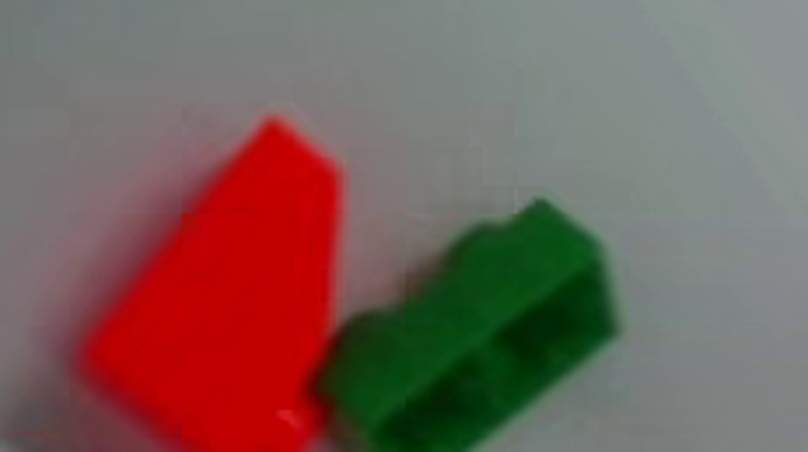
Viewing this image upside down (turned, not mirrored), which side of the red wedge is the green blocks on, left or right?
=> left
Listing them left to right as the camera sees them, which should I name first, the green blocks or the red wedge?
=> the red wedge
